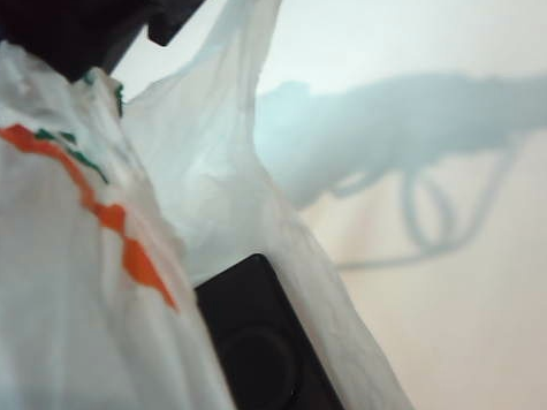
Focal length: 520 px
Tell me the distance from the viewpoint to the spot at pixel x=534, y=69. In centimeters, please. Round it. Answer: Roughly 35 centimeters from the viewpoint.
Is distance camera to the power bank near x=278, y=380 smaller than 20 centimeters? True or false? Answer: false
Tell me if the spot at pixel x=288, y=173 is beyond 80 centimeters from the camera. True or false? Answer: false
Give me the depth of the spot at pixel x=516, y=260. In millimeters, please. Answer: Around 289 millimeters.
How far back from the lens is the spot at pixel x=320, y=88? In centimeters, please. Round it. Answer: Depth: 40 centimeters.
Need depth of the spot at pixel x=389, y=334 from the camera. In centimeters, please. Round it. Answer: Close to 29 centimeters.
